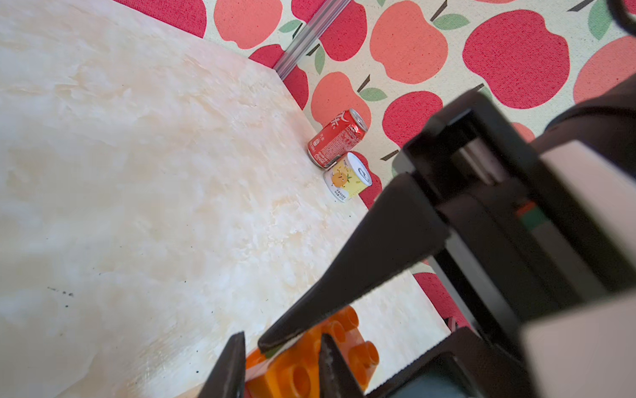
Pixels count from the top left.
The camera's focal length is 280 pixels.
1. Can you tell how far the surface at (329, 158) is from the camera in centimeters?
Approx. 57.9 cm.
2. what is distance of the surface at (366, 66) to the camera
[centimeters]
Approx. 72.1 cm.
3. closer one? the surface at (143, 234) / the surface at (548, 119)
The surface at (143, 234).
